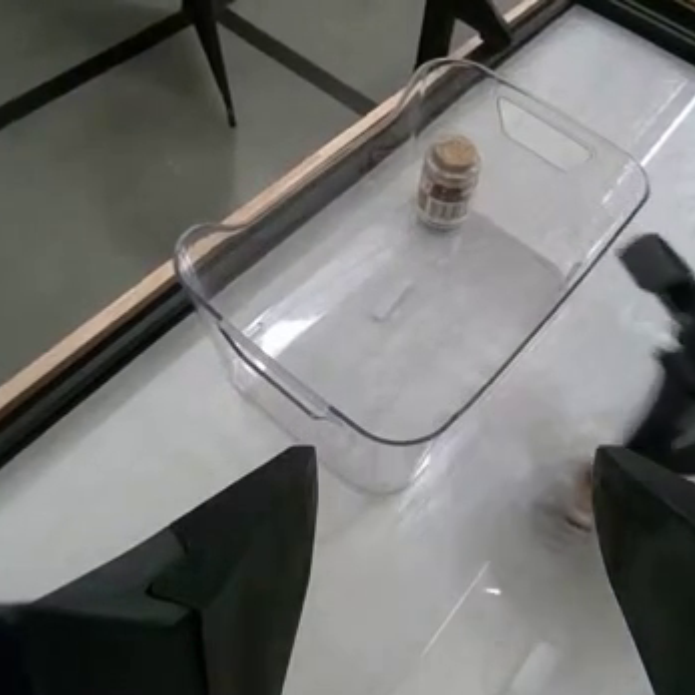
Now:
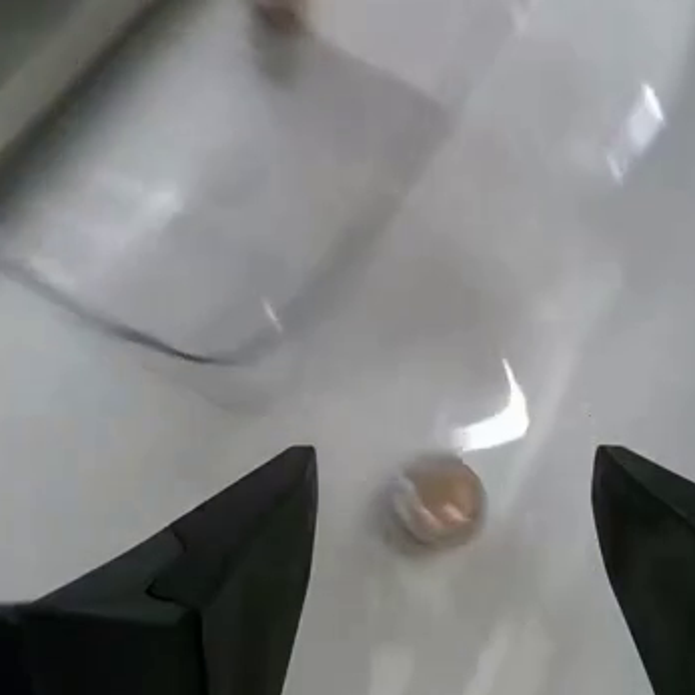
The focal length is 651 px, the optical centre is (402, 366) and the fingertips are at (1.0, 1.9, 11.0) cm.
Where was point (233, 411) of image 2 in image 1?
[371, 495]
